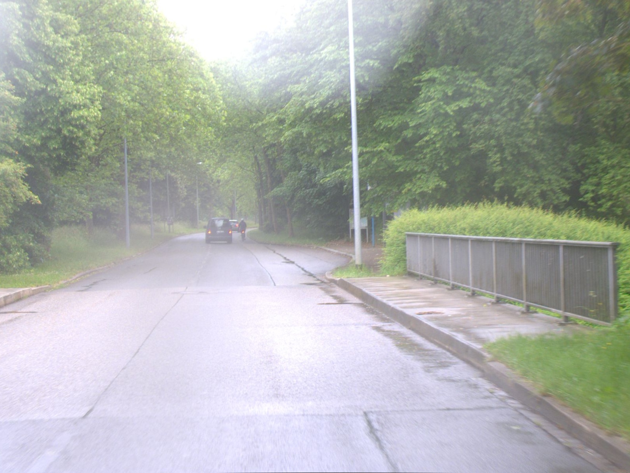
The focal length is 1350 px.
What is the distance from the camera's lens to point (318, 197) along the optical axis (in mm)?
79769

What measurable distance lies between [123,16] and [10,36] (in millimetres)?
10389

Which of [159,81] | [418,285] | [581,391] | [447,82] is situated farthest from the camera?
[159,81]

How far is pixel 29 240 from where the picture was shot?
135 ft

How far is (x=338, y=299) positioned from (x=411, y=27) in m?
16.8

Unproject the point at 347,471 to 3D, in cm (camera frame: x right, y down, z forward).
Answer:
(20, 141, 815)

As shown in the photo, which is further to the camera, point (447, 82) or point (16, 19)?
point (16, 19)

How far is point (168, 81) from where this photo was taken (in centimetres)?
5107

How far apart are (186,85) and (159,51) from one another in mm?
1878

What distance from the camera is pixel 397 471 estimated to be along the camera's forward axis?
8.16 m

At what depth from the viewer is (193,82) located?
52167 millimetres

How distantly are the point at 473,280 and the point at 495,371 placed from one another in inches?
424

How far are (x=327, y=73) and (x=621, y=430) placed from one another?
31577 millimetres

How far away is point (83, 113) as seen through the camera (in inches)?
1641

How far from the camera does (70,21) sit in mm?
44396

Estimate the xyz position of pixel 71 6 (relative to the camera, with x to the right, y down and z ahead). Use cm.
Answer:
(-949, -887, 5257)

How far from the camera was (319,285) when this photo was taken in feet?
101

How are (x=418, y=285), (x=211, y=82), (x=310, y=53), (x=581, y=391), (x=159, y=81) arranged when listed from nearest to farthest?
(x=581, y=391), (x=418, y=285), (x=310, y=53), (x=159, y=81), (x=211, y=82)

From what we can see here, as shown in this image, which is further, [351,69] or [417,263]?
[351,69]

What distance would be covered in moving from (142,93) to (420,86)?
14077 millimetres

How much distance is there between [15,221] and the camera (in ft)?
117

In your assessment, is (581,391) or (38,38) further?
(38,38)

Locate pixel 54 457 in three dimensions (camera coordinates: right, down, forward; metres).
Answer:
(-1.67, 1.41, 8.70)
